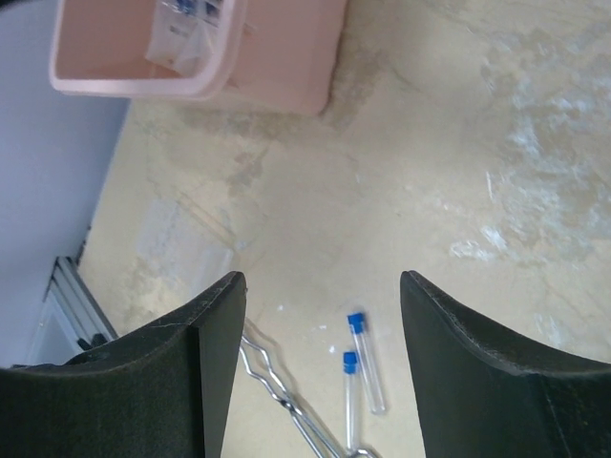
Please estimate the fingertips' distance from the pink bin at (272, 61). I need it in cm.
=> roughly 21.8 cm
